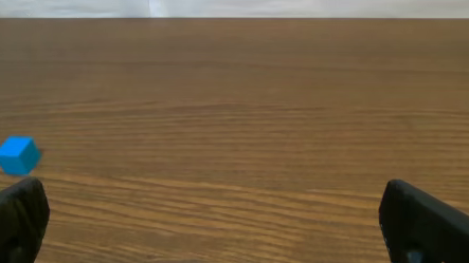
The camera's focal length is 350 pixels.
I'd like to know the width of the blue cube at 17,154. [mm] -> approximately 40 millimetres
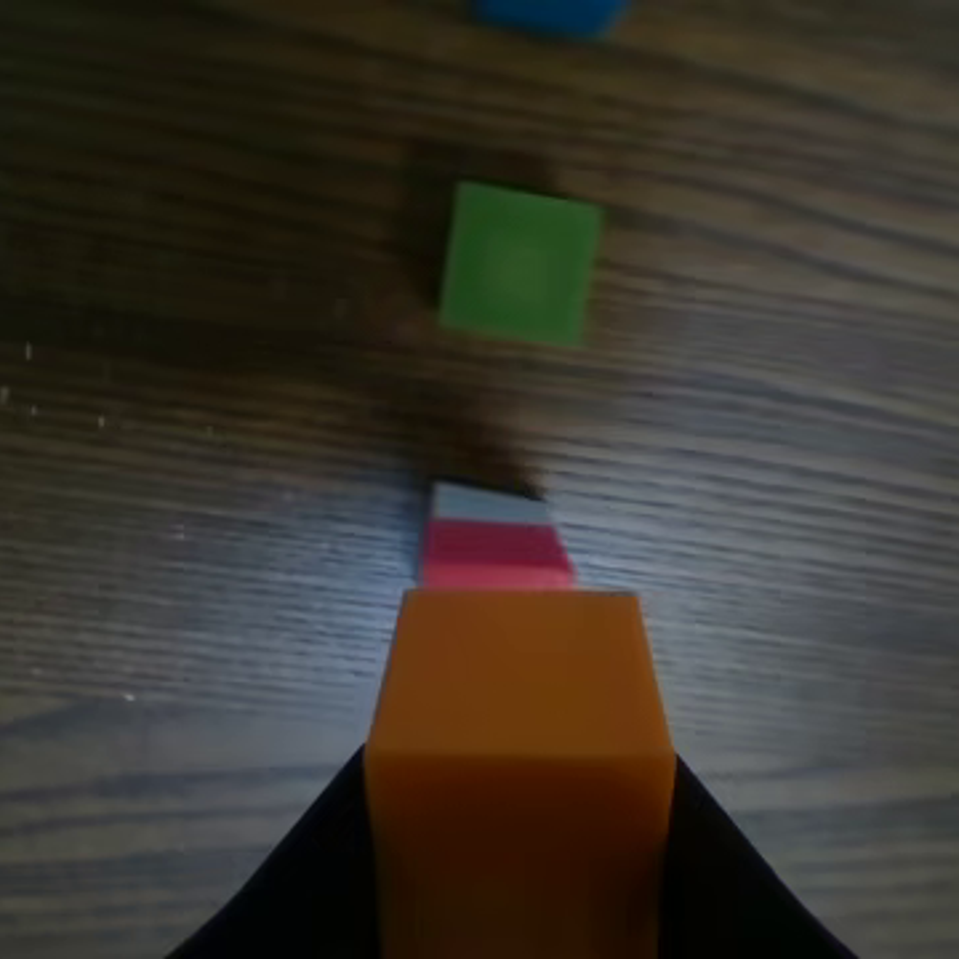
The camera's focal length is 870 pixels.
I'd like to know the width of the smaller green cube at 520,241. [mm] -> approximately 26 millimetres
